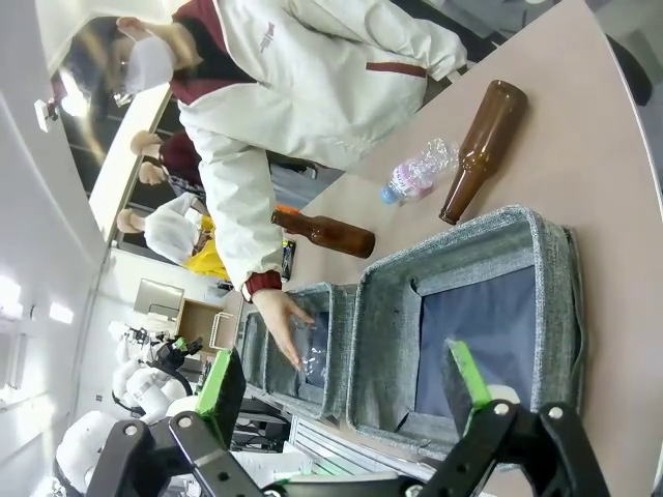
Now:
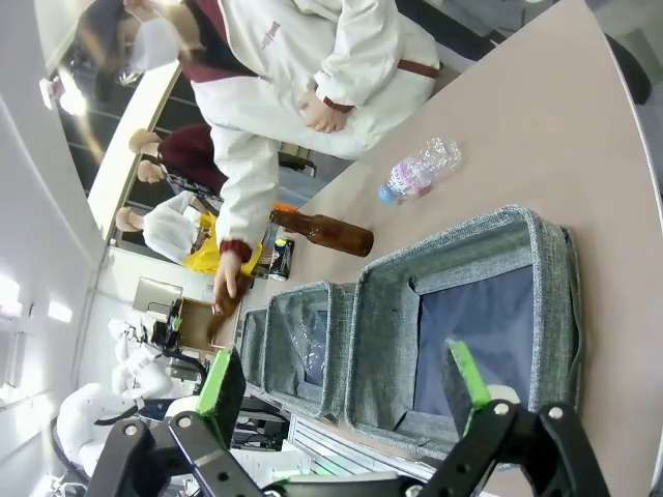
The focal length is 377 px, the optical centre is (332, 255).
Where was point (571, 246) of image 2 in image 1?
[573, 247]
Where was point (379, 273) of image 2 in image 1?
[381, 274]
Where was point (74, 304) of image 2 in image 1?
[75, 306]
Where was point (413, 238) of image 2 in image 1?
[415, 239]
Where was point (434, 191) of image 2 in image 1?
[436, 192]
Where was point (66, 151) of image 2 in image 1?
[68, 153]
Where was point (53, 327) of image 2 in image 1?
[54, 329]
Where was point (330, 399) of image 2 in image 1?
[332, 400]
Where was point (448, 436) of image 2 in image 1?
[449, 437]
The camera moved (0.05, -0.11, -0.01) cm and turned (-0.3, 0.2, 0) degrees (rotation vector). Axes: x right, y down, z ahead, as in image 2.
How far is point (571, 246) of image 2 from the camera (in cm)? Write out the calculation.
Match in image 1: (573, 247)
Lens distortion: too large to triangulate
Depth by eye ~ 30.7 cm
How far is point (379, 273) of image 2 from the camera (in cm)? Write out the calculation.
Match in image 1: (381, 274)
Lens distortion: small
Corrected for the turn = (381, 274) rotated by (0.3, -0.2, 0) degrees = (380, 272)
Disparity in x = 380 - 379 = 1 px, too small to triangulate
Depth by eye ~ 50.9 cm
